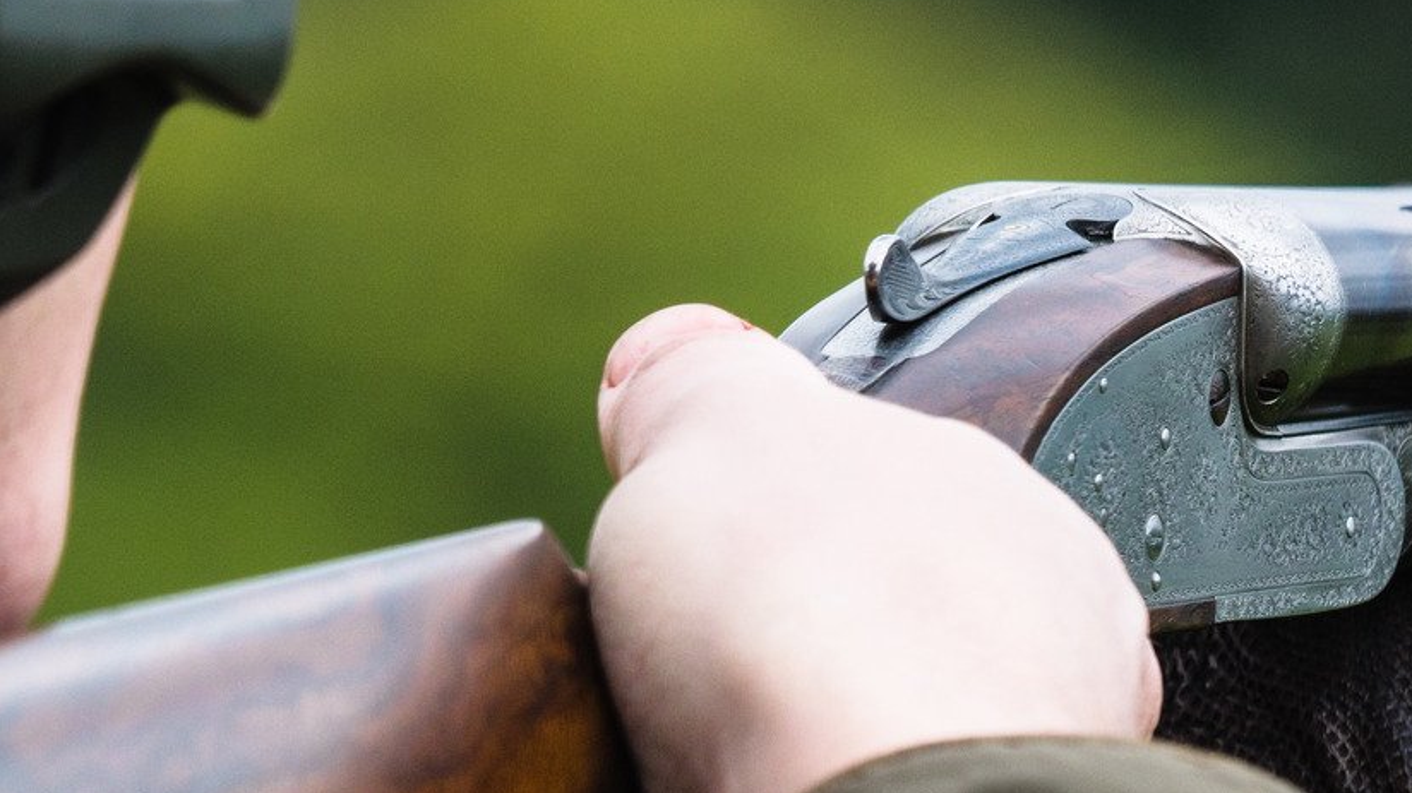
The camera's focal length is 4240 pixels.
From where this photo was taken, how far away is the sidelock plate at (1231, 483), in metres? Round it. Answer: Approximately 0.65 metres.
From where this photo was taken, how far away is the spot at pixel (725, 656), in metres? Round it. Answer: Approximately 0.51 metres.
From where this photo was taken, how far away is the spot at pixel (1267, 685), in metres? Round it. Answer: Approximately 0.68 metres.
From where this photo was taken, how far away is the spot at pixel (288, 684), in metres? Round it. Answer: Approximately 0.50 metres.
